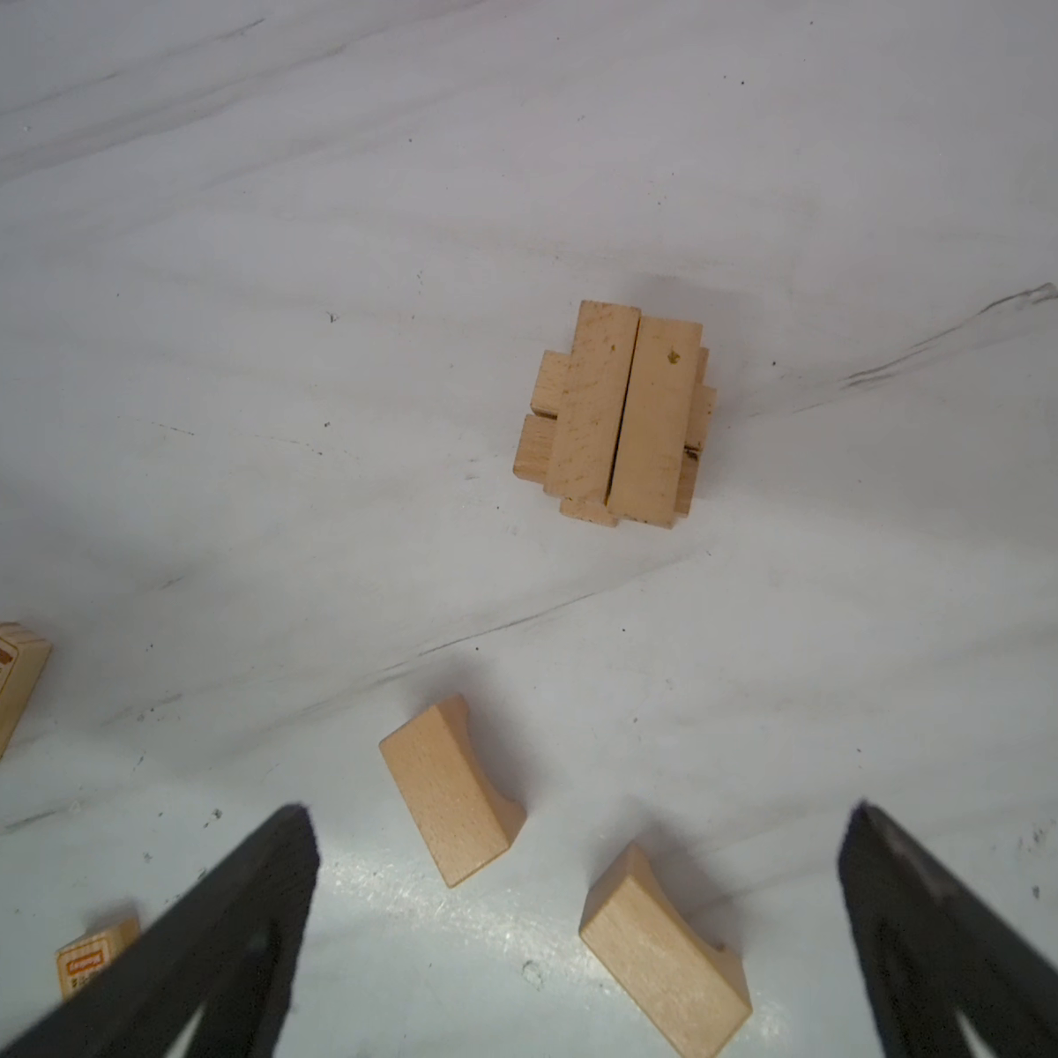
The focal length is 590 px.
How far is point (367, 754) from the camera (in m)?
0.27
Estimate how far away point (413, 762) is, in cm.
23.6
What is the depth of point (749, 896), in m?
0.24
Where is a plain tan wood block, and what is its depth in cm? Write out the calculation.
Position in the image: (468, 821)
Endpoints: (410, 813), (484, 774)
Size in pixels = sqrt((484 - 410)^2 + (813 - 774)^2) = 84 px
True size: about 3.3 cm
Depth = focal length * true size / size in pixels = 590 * 3.3 / 84 = 23.2 cm
